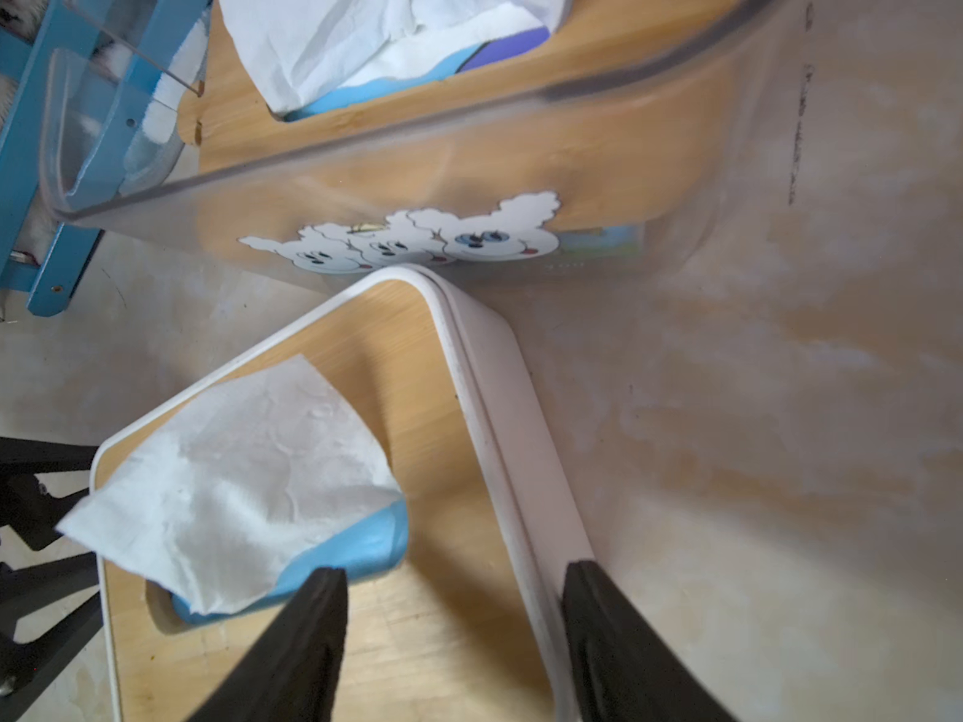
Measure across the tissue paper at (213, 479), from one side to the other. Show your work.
Actual size ≈ 4.9 cm
Edges: (170, 417), (279, 573)
Apparent size = √((279 − 170)² + (573 − 417)²) = 190 px
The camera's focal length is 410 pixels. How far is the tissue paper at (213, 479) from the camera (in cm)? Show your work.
Depth = focal length × actual size ÷ apparent size = 410 × 4.9 ÷ 190 = 10.6 cm
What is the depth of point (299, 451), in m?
0.108
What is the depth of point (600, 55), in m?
0.095
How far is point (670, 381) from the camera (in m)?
0.141
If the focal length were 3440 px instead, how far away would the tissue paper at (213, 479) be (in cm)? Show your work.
Depth = focal length × actual size ÷ apparent size = 3440 × 4.9 ÷ 190 = 88.7 cm
